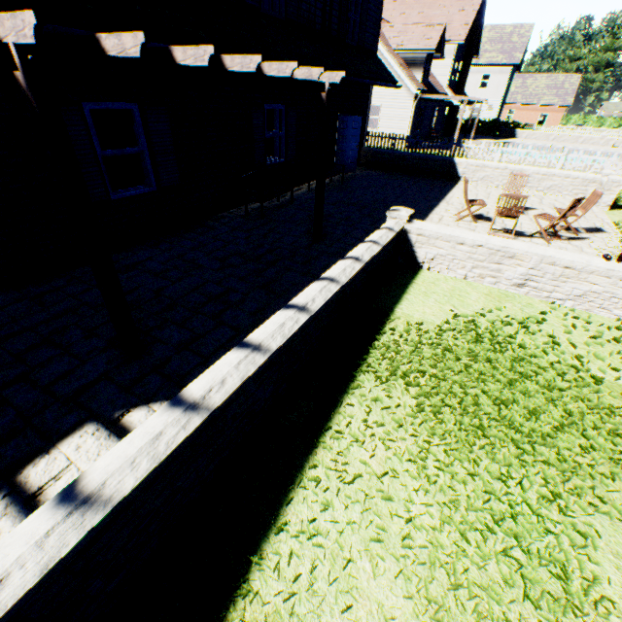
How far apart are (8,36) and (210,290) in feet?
11.6

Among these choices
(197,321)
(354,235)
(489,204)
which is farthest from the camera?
(489,204)

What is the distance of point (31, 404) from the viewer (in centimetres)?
330

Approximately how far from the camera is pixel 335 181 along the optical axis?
1273 centimetres

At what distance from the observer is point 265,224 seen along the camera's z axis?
8180 mm

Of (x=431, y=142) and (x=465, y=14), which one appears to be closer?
(x=431, y=142)

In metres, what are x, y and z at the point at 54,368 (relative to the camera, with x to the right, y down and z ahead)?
(-3.07, 0.69, 3.72)

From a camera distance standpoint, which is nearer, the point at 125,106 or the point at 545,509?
the point at 545,509

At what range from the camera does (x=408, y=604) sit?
7.58ft

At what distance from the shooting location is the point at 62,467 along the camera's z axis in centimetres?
277

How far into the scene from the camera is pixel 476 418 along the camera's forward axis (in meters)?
3.56

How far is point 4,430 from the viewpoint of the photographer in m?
3.04

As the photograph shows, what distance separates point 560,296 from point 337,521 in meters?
5.50

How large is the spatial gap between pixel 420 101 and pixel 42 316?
25.1m

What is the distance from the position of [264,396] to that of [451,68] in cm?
3357

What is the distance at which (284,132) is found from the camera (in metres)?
9.96

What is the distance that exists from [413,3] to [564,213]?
3260 cm

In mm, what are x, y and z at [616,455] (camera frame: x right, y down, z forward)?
(3190, 1506, 3246)

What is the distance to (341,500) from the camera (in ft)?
9.37

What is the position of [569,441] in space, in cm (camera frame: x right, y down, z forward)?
(275, 140, 332)

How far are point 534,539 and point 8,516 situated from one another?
4.27m

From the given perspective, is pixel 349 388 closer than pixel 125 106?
Yes

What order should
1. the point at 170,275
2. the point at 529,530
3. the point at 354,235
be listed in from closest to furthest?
the point at 529,530, the point at 170,275, the point at 354,235
